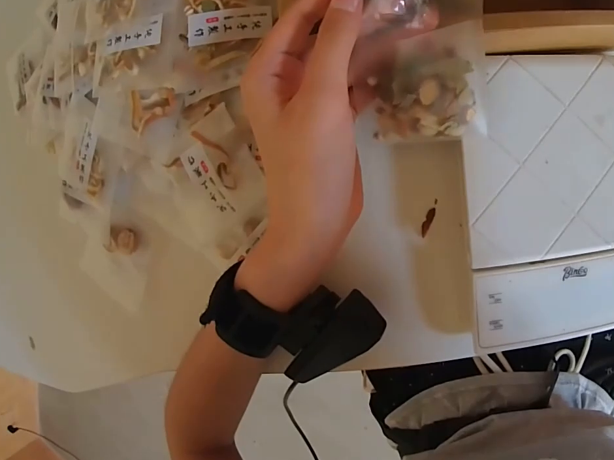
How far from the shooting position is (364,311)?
22.5 centimetres

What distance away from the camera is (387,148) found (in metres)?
0.241

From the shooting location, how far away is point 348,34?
150 millimetres

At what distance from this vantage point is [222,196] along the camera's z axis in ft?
0.797

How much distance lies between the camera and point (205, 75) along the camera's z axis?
0.218 metres

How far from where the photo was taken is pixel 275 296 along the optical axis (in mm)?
193

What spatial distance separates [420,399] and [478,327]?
8.32 inches

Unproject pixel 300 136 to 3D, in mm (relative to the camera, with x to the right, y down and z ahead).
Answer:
(-3, -36, 157)

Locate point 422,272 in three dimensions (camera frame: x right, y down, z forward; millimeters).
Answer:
(71, 27, 245)

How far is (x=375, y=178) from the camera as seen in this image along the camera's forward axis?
9.71 inches

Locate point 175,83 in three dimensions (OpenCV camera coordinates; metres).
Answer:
(-0.083, -0.081, 0.221)

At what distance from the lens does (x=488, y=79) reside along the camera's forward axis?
0.634 feet

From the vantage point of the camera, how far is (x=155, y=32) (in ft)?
0.689
